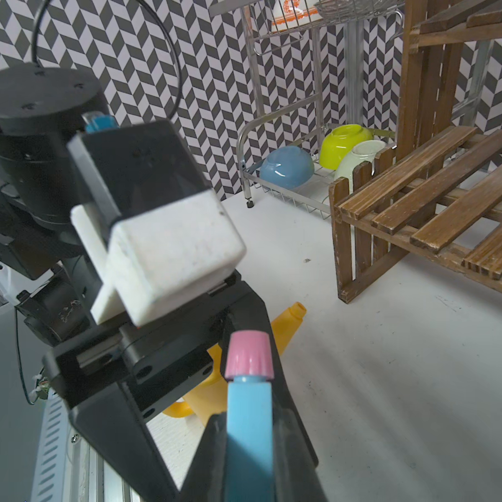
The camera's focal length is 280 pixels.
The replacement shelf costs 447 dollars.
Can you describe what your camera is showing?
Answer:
A black gripper and a blue object with a pink top are in the foreground, with a yellow object, a slatted wooden rack and a metal shelf of bowls behind them against a patterned wall.
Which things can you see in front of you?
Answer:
Wooden rack, wire shelf, bowls, yellow object, pink-capped blue object
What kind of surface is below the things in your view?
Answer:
It is a smooth, plain white surface.
will need to grip the object located at 249,354, how wide is it
Answer in centimeters.
Answer:
1.5 cm
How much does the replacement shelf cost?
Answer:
447 dollars
